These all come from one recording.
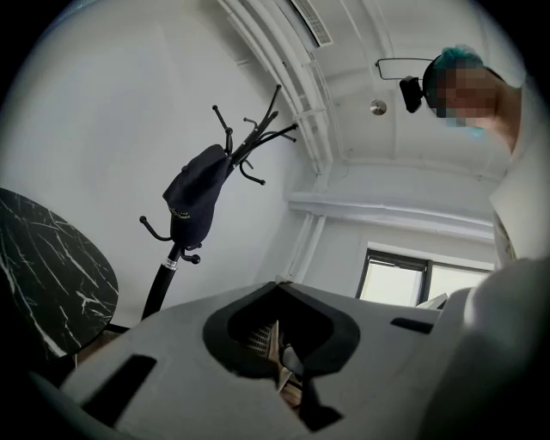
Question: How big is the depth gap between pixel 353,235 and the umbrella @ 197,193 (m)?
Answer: 1.20 m

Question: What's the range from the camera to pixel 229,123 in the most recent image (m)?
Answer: 0.97 m

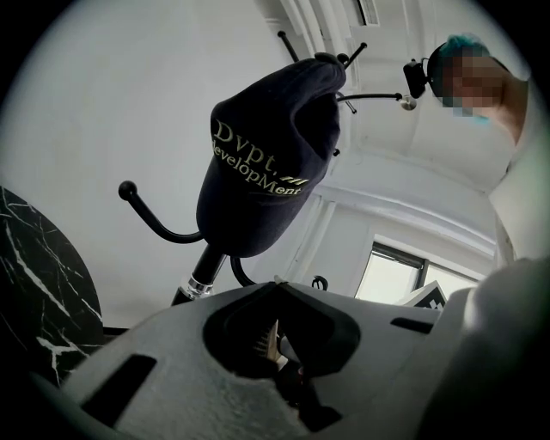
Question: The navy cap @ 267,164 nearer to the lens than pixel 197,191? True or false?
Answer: true

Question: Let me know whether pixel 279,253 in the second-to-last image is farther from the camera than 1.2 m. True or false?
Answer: true

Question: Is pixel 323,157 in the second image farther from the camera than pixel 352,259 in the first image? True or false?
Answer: false

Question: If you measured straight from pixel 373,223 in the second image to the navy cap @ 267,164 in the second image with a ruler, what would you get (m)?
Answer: 1.80 m

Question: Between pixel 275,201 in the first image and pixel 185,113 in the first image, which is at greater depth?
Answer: pixel 275,201 in the first image

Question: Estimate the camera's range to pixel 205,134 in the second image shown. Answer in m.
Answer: 0.59 m

